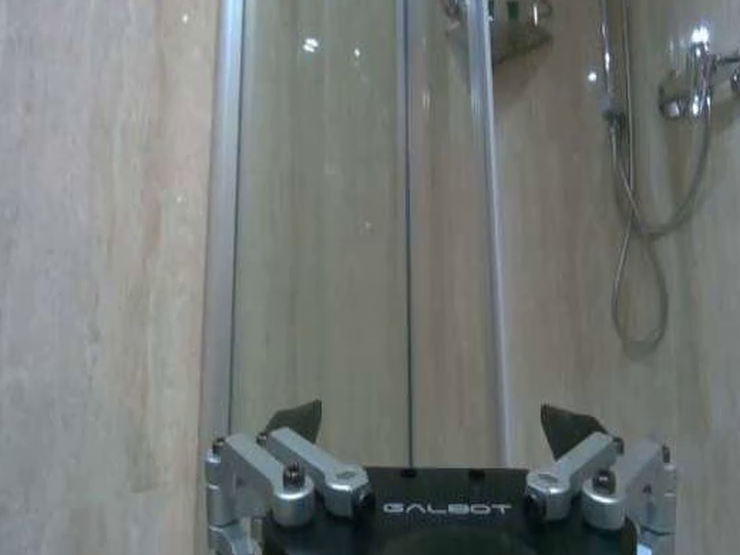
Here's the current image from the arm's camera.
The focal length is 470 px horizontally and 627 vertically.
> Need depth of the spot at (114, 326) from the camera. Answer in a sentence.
The distance from the camera to the spot at (114, 326) comes out to 657 mm.
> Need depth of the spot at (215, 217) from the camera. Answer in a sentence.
The distance from the camera to the spot at (215, 217) comes out to 750 mm.
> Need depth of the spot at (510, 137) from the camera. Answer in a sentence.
The distance from the camera to the spot at (510, 137) comes out to 1343 mm.
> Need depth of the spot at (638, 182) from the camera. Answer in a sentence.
The distance from the camera to the spot at (638, 182) comes out to 1098 mm.
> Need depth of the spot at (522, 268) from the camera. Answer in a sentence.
The distance from the camera to the spot at (522, 268) comes out to 1275 mm.
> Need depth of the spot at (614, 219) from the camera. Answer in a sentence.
The distance from the camera to the spot at (614, 219) comes out to 1124 mm.
